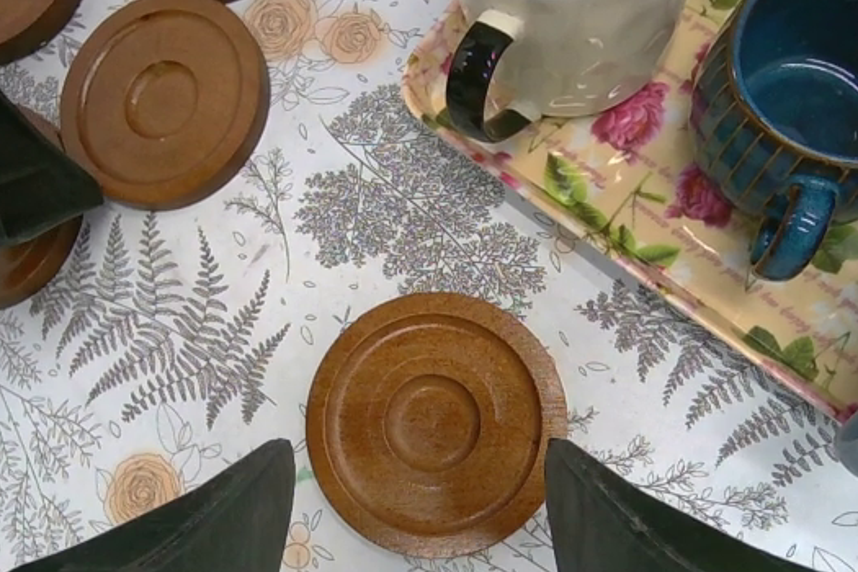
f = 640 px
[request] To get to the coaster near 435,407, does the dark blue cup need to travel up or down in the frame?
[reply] down
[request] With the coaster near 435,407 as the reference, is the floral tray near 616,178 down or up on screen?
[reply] up
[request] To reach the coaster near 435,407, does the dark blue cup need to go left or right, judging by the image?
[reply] left
